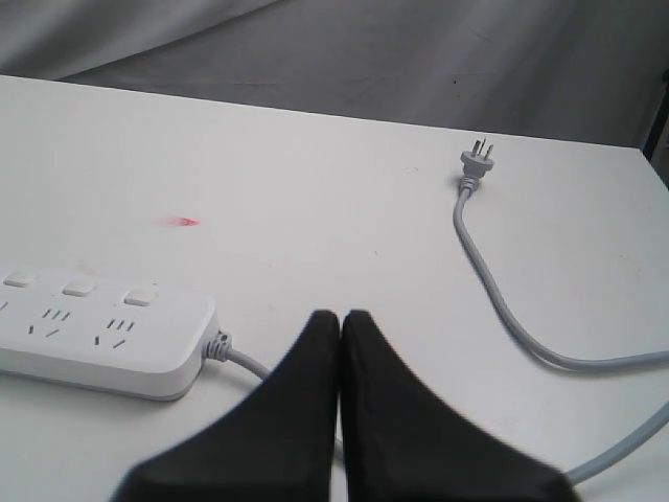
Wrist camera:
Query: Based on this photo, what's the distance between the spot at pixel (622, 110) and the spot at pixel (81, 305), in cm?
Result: 119.7 cm
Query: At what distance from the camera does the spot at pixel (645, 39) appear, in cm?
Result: 107.2 cm
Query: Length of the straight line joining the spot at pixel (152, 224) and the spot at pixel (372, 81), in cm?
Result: 84.5 cm
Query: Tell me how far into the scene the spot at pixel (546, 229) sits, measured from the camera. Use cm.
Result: 48.2 cm
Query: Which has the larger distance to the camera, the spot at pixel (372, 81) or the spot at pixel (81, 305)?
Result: The spot at pixel (372, 81)
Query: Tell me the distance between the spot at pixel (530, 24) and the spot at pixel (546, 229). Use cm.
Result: 77.2 cm
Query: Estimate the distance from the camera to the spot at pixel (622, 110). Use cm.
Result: 115.6 cm
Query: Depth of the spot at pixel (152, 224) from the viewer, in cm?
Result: 45.4 cm
